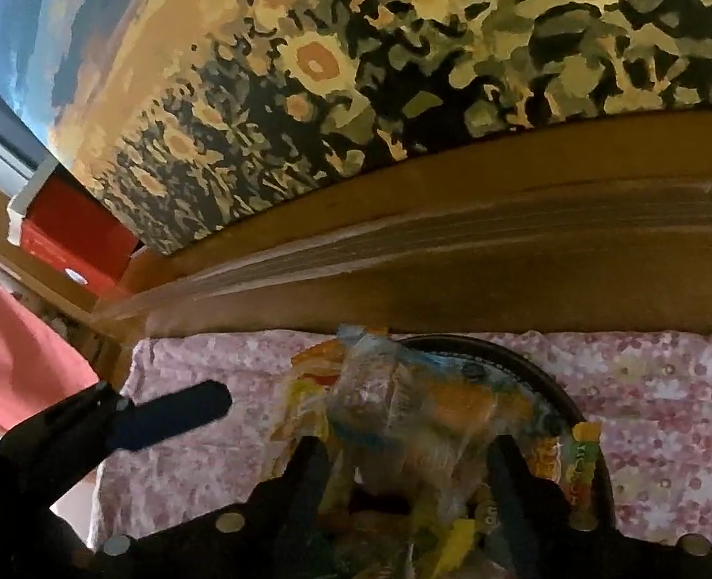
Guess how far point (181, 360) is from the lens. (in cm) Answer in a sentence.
Point (181, 360) appears at a camera distance of 36.2 centimeters.
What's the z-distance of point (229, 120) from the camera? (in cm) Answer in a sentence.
Point (229, 120) lies at roughly 17.9 centimeters from the camera.
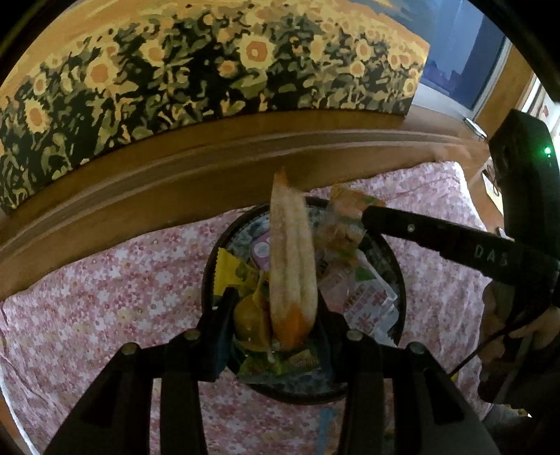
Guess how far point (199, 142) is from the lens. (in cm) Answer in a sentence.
Point (199, 142) appears at a camera distance of 13.8 centimeters.
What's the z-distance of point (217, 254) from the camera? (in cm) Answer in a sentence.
Point (217, 254) lies at roughly 16.1 centimeters from the camera.
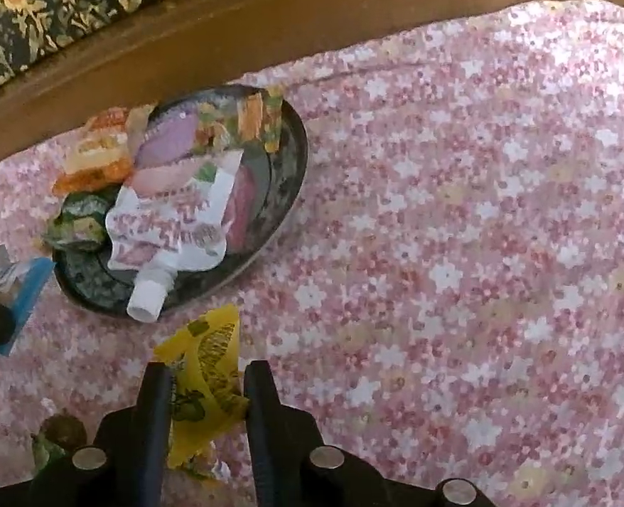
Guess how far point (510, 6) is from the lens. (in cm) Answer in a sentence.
Point (510, 6) appears at a camera distance of 23.4 centimeters.
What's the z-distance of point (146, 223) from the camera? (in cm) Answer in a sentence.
Point (146, 223) lies at roughly 20.8 centimeters from the camera.
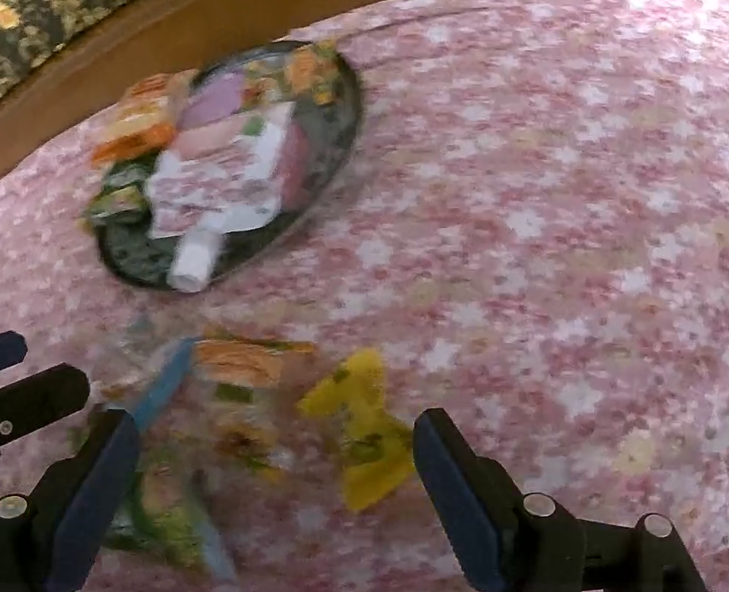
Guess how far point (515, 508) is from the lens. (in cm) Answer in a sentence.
Point (515, 508) appears at a camera distance of 7.6 centimeters.
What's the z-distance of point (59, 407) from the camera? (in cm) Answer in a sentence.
Point (59, 407) lies at roughly 12.8 centimeters from the camera.
